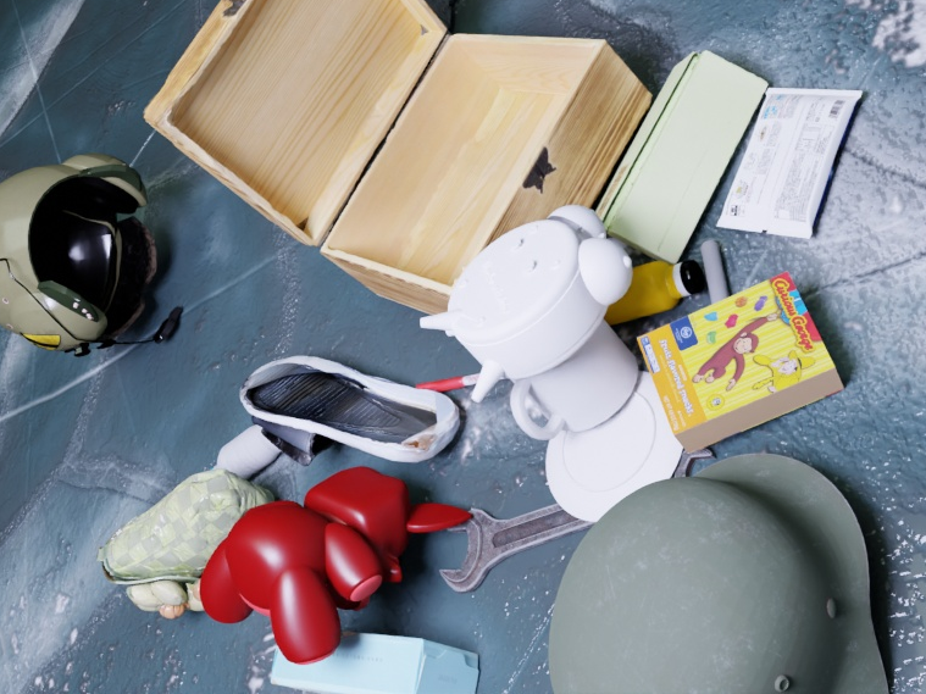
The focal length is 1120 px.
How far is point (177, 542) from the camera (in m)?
1.079
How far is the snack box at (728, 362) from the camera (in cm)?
85.4
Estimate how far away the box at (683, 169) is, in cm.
100.4
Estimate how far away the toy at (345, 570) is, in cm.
96.5
